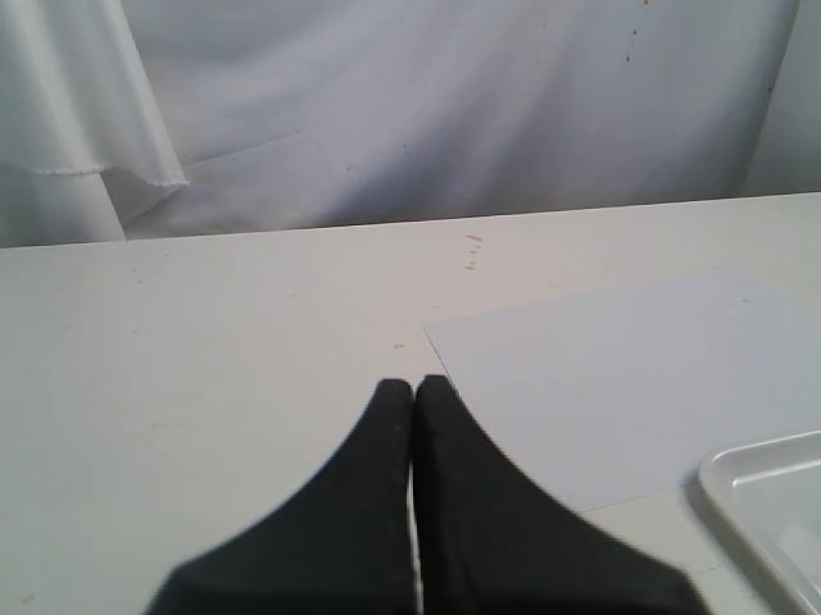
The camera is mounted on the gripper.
The remaining forward travel before the fingers are even with the paper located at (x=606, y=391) is 11.1 inches.
To reach the paper, the hand has to go right.
